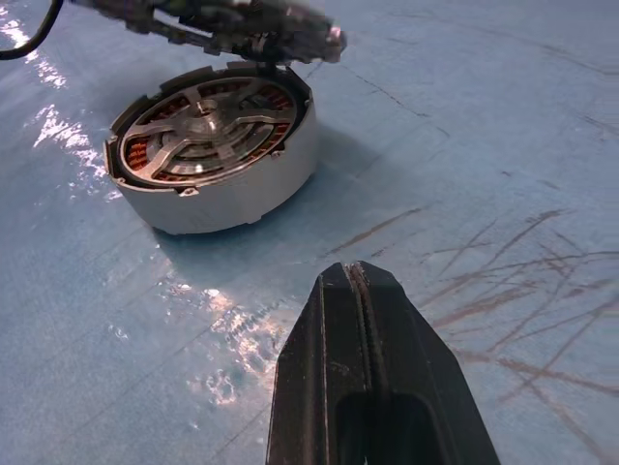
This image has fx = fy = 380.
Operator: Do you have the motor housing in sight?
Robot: Yep.
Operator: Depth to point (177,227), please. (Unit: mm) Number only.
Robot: 161
